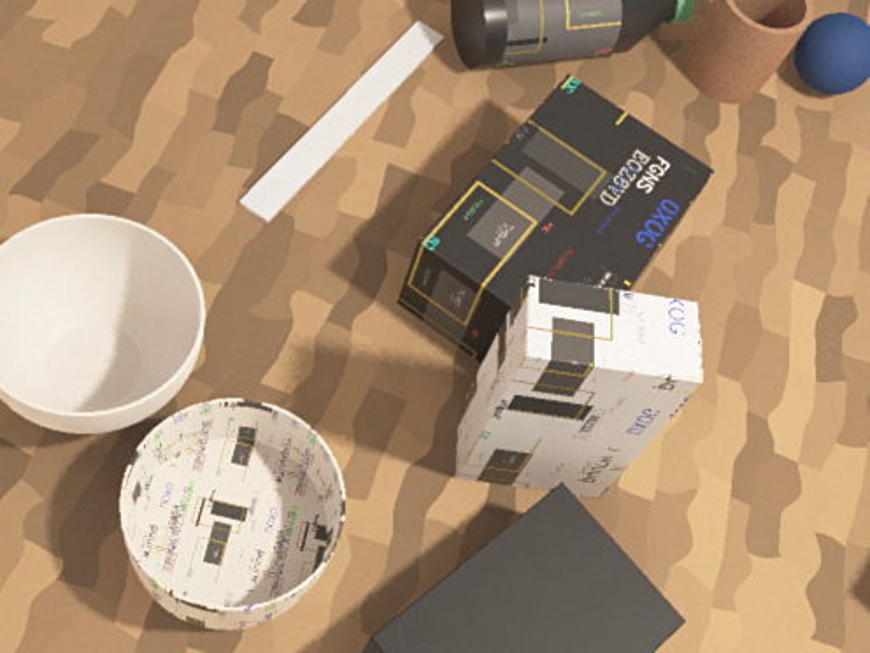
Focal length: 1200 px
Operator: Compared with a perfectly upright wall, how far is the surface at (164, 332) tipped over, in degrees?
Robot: 43°.
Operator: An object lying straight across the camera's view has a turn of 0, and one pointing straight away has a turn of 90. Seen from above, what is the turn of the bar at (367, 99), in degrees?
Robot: 57°.
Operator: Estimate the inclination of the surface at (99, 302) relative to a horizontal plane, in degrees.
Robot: 41°.
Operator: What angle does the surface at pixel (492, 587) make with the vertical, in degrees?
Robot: 90°.
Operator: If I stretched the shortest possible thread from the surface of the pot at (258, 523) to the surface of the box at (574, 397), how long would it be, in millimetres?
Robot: 72 mm.
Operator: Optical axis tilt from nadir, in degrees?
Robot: 31°.
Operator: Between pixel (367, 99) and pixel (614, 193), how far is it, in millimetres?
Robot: 184 mm.
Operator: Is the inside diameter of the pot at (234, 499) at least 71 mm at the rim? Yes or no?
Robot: Yes.
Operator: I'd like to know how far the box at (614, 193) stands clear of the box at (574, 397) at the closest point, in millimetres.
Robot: 8 mm.
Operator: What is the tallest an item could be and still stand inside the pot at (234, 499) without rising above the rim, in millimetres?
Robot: 42 mm.
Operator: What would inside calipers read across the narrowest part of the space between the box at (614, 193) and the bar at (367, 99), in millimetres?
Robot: 92 mm.
